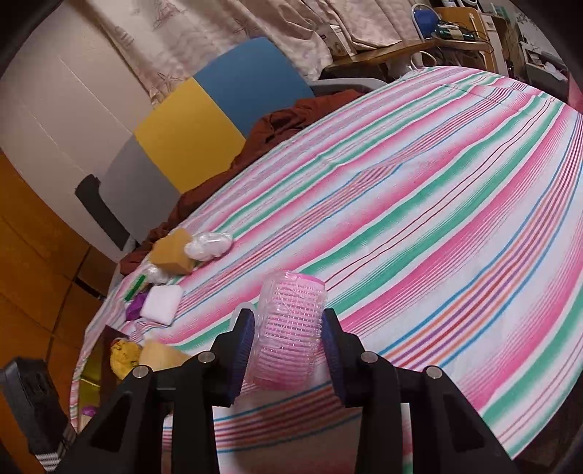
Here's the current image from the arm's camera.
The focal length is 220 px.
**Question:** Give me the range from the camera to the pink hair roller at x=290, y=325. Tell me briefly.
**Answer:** The pink hair roller at x=290, y=325 is at a depth of 12.2 cm.

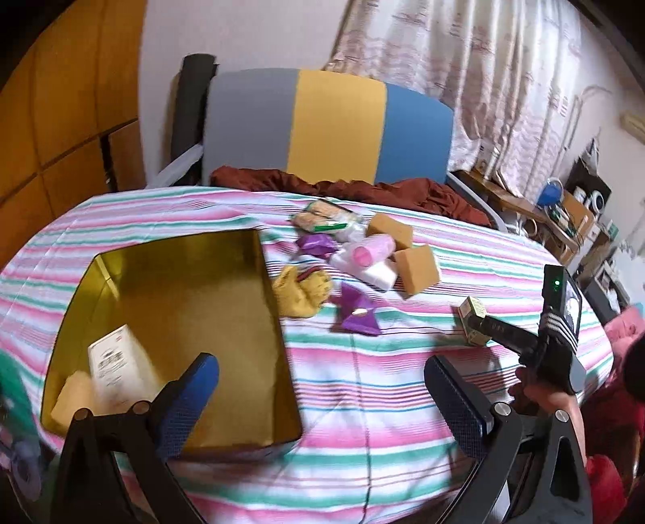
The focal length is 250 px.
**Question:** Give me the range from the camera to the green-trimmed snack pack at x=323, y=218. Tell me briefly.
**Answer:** The green-trimmed snack pack at x=323, y=218 is at a depth of 39.7 cm.

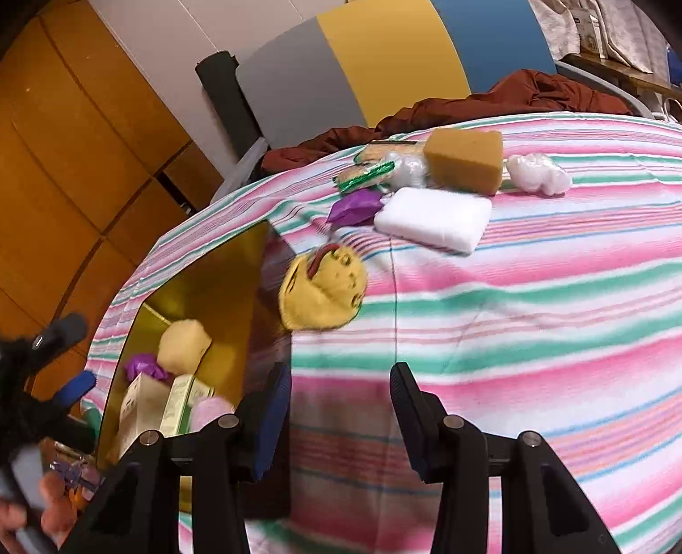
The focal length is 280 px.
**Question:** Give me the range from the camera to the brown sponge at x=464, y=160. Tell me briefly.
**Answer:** The brown sponge at x=464, y=160 is at a depth of 21.6 cm.

